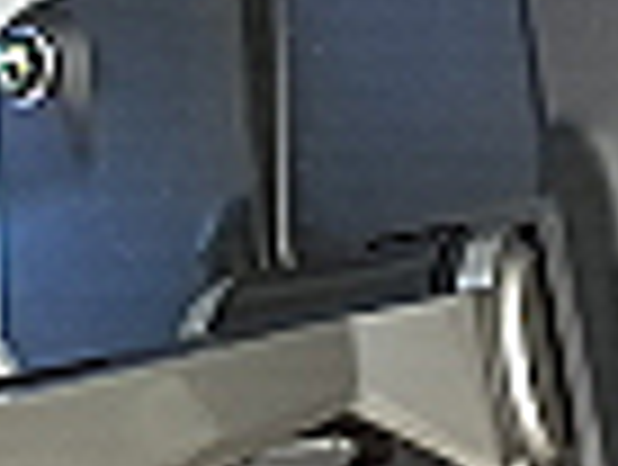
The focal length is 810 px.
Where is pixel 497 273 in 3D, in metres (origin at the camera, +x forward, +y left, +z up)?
(0.331, -0.078, -0.017)

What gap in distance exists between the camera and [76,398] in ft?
0.61

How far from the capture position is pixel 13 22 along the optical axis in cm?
64.2

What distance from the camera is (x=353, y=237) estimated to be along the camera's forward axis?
0.50m

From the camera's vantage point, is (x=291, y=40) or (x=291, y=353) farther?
(x=291, y=40)

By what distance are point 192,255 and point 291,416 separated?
31.2 centimetres

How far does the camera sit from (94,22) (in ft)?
2.00

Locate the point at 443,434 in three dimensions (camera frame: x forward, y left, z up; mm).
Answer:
(290, -48, -74)

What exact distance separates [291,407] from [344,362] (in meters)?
0.03

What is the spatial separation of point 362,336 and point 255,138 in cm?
28.9

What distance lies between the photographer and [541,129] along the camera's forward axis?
402 millimetres

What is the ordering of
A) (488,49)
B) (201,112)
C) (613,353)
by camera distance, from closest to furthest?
(613,353) → (488,49) → (201,112)

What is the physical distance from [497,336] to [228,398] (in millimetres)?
141

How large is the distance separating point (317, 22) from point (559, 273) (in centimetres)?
26.6

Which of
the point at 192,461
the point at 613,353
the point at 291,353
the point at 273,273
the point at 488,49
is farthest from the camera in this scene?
the point at 488,49

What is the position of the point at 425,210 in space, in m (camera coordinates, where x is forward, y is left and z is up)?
(0.478, -0.069, 0.013)

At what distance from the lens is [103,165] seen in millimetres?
592

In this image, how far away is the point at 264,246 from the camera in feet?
1.69

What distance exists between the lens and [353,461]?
28.9cm

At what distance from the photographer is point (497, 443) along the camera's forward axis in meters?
0.31

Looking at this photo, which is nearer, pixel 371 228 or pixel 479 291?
pixel 479 291

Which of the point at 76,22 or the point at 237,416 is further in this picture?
the point at 76,22

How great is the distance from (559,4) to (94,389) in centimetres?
31.5
